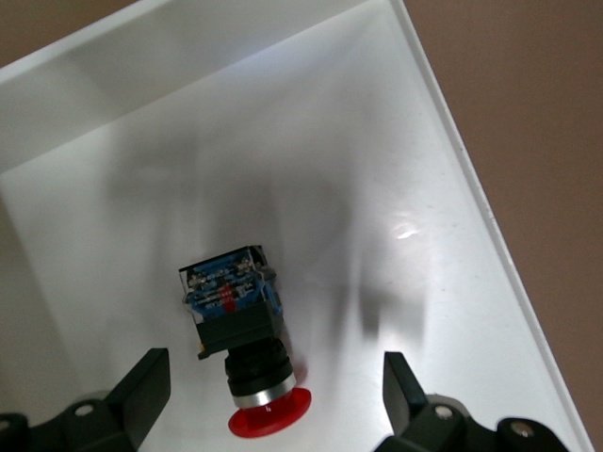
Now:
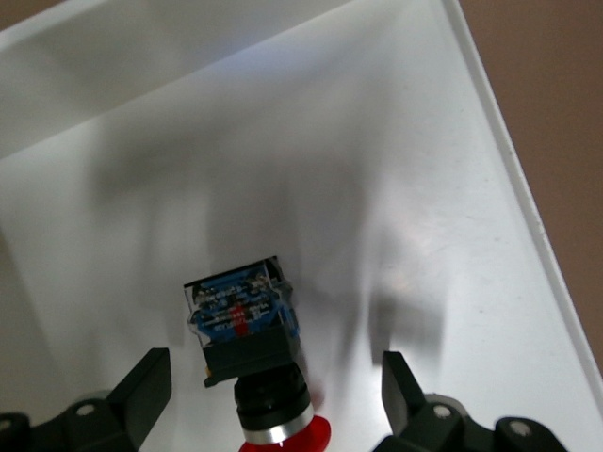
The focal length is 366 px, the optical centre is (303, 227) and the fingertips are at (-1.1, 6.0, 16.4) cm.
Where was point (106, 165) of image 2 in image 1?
[119, 165]
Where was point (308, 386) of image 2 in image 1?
[291, 360]
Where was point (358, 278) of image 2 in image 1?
[337, 266]
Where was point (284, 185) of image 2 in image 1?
[271, 182]
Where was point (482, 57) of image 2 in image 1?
[433, 67]
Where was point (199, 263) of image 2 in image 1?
[194, 252]
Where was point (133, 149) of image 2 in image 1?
[142, 150]
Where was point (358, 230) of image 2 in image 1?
[335, 222]
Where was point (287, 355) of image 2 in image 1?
[270, 329]
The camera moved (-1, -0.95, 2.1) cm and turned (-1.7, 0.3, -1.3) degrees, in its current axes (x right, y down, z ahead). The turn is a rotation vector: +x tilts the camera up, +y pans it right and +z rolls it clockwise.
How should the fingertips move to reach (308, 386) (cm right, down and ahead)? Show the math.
Same point in image 1: (291, 360)
Lens distortion: small
With the camera's turn undone = (291, 360) rotated by (1.7, -0.3, 1.3) degrees = (286, 348)
Parallax in y = 348 - 386 = -38 px
Pixels from centre = 348 - 227 = 121 px
Depth = (focal length · move down - pixels from centre · move ahead) / parallax = (366 · (-0.95) - 121 · 2.1) / (-38) = (-347.7 - 254.1) / (-38) = -601.8 / (-38) = 15.8 cm
Right of the camera = (x - centre x) · depth / focal length = (308 - 303) · 15.8 / 366 = 0.2 cm
Down from the camera = (y - centre y) · depth / focal length = (386 - 227) · 15.8 / 366 = 6.9 cm
Offset = (right, down, depth) - fingertips = (0.2, 6.9, 15.8) - (-1.1, 6.0, 16.4) = (1.3, 0.9, -0.6) cm
Between the fingers? yes
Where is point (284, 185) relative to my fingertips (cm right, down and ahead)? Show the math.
Same point in image 1: (271, 182)
Lens distortion: small
With the camera's turn undone = (271, 182) rotated by (1.7, -0.3, 1.3) degrees = (270, 170)
Parallax in y = 170 - 185 = -15 px
Pixels from centre = 170 - 227 = -57 px
Depth = (focal length · move down - pixels from centre · move ahead) / parallax = (366 · (-0.95) - (-57) · 2.1) / (-15) = (-347.7 - (-119.7)) / (-15) = -228 / (-15) = 15.2 cm
Right of the camera = (x - centre x) · depth / focal length = (284 - 303) · 15.2 / 366 = -0.8 cm
Down from the camera = (y - centre y) · depth / focal length = (185 - 227) · 15.2 / 366 = -1.7 cm
Offset = (right, down, depth) - fingertips = (-0.8, -1.7, 15.2) - (-1.1, 6.0, 16.4) = (0.3, -7.7, -1.2) cm
Between the fingers? no
